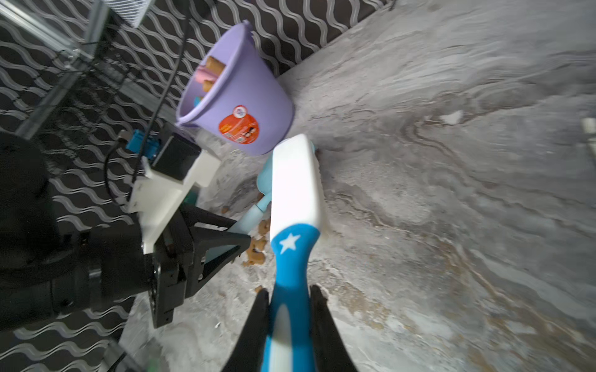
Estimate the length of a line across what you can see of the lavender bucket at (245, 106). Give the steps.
True span ≈ 23.0 cm
Edge pixels: (198, 66), (294, 114)
Span in pixels = √((294 - 198)² + (114 - 66)²) = 107 px
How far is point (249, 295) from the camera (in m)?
0.35
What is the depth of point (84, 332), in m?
0.58
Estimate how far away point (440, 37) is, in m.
0.32
